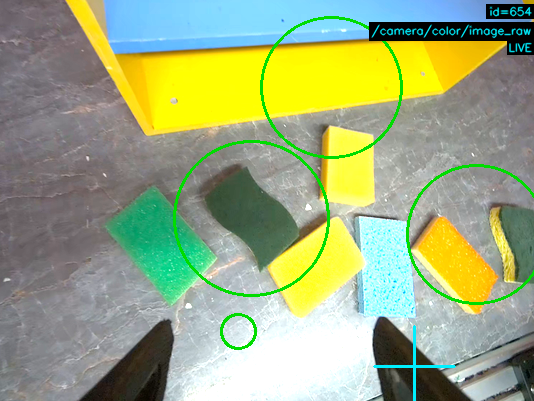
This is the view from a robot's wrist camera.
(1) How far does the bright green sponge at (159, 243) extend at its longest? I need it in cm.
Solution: 11.2 cm.
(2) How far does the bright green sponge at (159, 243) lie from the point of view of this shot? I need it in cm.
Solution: 27.6 cm.
